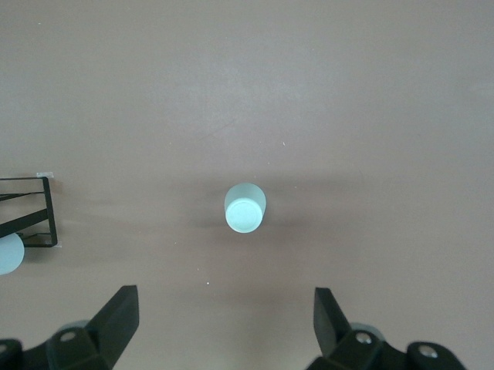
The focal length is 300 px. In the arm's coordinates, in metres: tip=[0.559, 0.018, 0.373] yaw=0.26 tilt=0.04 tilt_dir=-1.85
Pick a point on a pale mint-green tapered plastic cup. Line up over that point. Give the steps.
Pale mint-green tapered plastic cup: at (245, 198)
Going straight down, the gripper lands at: (244, 194)
Gap right in the picture ≈ 0.002 m
Gap up in the picture ≈ -0.004 m
Picture right, in the arm's axes = (cos(yaw), sin(yaw)) = (cos(0.26), sin(0.26)) = (0.966, 0.257)
Picture up, in the arm's axes = (-sin(yaw), cos(yaw)) = (-0.257, 0.966)
Move = gap right · picture right + gap up · picture up = 0.002 · (0.966, 0.257) + (-0.004) · (-0.257, 0.966) = (0.003, -0.003) m
Goal = tip + move = (0.559, 0.018) + (0.003, -0.003) = (0.562, 0.015) m
Length of the move = √(0.003² + (-0.003)²) = 0.004 m
Already lined up (within 0.02 m)? 0.004 < 0.02, so yes
